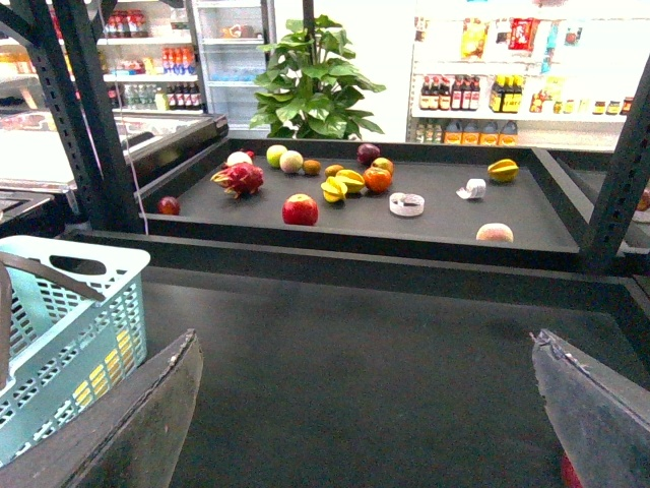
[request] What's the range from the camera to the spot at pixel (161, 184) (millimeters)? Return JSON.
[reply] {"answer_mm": 1152}
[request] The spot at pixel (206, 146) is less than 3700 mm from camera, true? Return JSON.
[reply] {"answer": true}
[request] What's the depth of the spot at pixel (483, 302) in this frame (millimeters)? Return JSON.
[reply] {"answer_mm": 783}
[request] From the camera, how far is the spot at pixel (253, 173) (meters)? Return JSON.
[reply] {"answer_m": 1.220}
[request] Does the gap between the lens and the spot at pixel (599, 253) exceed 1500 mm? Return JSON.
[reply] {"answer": false}
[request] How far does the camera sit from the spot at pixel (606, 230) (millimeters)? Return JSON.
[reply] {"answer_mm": 732}
